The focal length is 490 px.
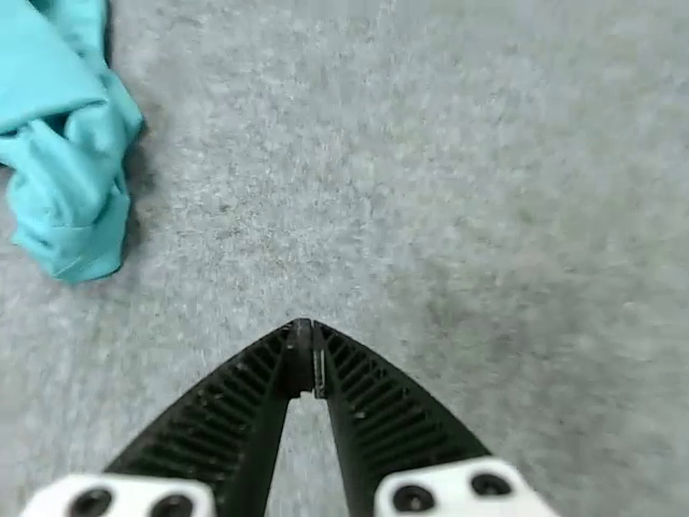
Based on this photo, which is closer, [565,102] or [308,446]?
[308,446]

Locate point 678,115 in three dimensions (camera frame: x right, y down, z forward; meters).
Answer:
(0.184, -0.072, 0.259)

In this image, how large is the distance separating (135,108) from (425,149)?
0.148m

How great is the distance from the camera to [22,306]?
22.2cm

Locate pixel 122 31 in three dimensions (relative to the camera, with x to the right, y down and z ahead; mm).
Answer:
(-113, -119, 265)

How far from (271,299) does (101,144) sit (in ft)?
0.340

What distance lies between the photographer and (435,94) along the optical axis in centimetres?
26.1

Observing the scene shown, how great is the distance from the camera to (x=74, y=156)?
0.203 metres

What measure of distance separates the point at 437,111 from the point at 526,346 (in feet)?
0.413

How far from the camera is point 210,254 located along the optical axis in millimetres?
231

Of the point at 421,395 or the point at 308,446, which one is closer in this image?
the point at 421,395

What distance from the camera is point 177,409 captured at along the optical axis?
0.095 m

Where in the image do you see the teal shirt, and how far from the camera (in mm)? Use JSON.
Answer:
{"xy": [59, 141], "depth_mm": 207}

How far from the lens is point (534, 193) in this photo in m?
0.245

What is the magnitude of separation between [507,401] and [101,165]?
20.5cm

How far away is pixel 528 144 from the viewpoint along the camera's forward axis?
0.829 ft

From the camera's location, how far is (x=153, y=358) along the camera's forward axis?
0.217 metres

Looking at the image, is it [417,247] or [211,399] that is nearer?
[211,399]
